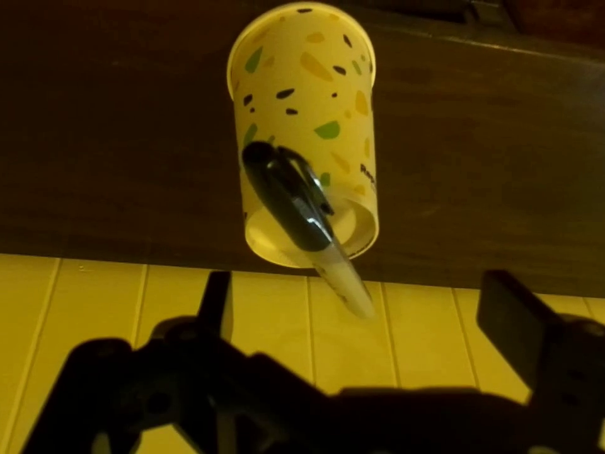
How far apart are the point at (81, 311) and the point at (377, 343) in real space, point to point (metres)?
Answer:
0.290 m
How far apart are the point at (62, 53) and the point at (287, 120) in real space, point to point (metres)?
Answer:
0.141 m
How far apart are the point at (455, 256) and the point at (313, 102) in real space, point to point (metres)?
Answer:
0.288 m
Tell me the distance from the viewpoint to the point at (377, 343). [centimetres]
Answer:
47.4 cm
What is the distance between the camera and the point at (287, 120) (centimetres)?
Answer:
19.9 cm
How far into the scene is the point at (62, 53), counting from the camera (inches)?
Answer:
9.7 in
